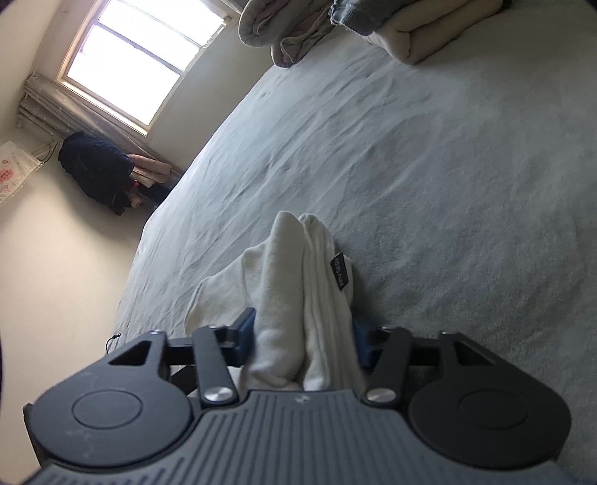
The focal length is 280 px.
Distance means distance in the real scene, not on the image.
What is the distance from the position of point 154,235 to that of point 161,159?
59.57 inches

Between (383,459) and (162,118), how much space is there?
269.3cm

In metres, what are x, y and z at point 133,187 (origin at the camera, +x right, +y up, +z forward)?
(-1.486, 0.537, 2.113)

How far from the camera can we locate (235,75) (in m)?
1.959

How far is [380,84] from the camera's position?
264mm

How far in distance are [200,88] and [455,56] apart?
237.7 centimetres

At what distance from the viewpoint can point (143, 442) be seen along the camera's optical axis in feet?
0.131

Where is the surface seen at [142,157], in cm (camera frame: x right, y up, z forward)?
(-142.8, 81.2, 212.6)

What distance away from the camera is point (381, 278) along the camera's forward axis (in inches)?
6.03

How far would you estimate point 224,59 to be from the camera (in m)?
1.859

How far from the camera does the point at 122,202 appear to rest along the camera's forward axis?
211.6cm

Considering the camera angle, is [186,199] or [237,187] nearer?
[237,187]

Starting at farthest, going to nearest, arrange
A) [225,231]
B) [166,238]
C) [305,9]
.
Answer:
1. [166,238]
2. [305,9]
3. [225,231]

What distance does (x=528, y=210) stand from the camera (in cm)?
9.8

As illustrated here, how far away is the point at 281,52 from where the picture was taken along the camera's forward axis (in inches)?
28.64

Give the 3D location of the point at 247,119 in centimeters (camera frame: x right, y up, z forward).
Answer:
(-15.9, 38.8, 77.3)

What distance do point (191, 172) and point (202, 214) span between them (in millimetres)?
834

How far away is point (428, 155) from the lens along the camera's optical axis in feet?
0.550

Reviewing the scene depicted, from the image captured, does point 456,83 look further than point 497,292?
Yes

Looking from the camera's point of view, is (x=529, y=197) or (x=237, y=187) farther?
(x=237, y=187)

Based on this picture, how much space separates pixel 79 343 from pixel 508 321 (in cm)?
214.6

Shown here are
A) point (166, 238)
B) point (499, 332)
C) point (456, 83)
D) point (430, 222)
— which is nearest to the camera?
point (499, 332)

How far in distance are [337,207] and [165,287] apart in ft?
1.609
